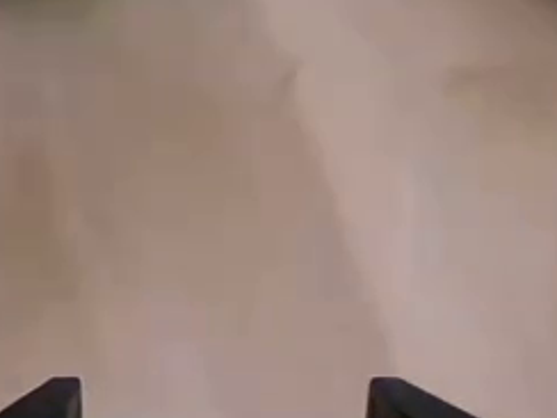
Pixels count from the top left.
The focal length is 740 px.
Q: I'd like the distance from the camera to the point at (528, 407).
A. 4.1 inches
B. 24.1 inches
C. 7.4 inches
D. 13.4 inches
A: C. 7.4 inches
Q: From where this photo was taken, how far away is the point at (231, 275)?
A. 7.5 inches
B. 15.9 inches
A: A. 7.5 inches
Q: How far away does the point at (407, 243) sit from the point where this was shot?
A. 8.2 inches
B. 4.9 inches
A: A. 8.2 inches
Q: When you look at this photo, can you tell me which of the two, the point at (85, 320) or the point at (256, 65), is positioned farther away from the camera that took it?
A. the point at (85, 320)
B. the point at (256, 65)
A: B. the point at (256, 65)
Q: Please report the distance between the lens and the point at (275, 263).
A. 4.6 inches
B. 7.7 inches
C. 2.8 inches
A: B. 7.7 inches
Q: Would the point at (21, 179) be more than 5.5 inches from the camera in this shot?
A. No
B. Yes
A: B. Yes
